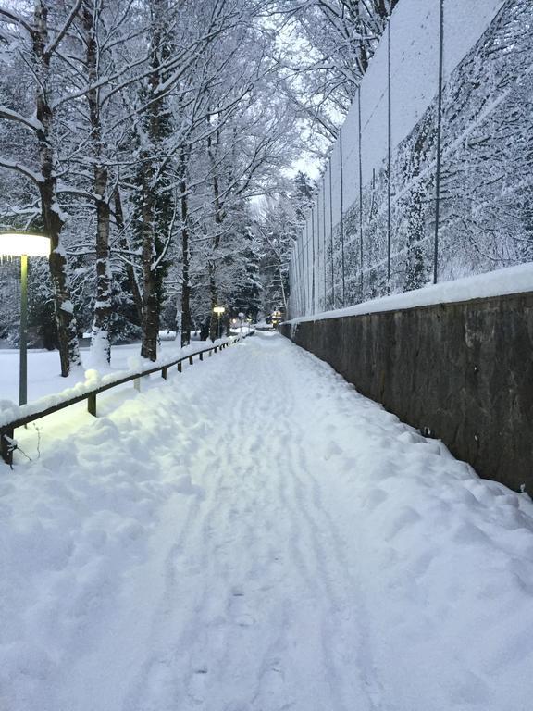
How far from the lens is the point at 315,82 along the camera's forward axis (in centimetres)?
1570

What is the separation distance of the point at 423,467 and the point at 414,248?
3508 mm

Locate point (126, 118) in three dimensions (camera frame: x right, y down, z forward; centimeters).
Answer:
(-349, -591, 1055)

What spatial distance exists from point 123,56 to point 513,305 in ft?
47.3

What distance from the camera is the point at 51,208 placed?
10148 mm

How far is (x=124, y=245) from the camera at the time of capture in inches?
693

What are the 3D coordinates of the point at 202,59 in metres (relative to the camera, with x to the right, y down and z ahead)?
(-2.04, -9.38, 13.45)

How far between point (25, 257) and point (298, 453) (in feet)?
13.5

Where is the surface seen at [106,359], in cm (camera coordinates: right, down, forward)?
(-416, 11, 1105)

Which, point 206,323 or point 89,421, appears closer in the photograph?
point 89,421

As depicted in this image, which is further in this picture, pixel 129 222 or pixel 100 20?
pixel 129 222

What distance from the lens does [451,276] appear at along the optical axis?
5062 mm

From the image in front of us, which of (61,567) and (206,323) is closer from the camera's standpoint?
(61,567)

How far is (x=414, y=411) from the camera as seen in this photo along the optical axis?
5547 millimetres

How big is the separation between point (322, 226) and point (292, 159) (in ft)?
25.5

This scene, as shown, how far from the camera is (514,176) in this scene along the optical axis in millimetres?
3900

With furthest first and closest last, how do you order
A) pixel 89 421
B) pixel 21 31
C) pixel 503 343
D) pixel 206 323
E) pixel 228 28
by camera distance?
pixel 206 323 > pixel 228 28 > pixel 21 31 > pixel 89 421 > pixel 503 343

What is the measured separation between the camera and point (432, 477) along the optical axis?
3748 mm

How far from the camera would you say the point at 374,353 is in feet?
25.4

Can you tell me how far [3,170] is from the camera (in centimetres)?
1341

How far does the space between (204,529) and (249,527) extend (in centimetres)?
36

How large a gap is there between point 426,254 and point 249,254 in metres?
44.3

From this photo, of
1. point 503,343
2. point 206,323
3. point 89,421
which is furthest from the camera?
point 206,323
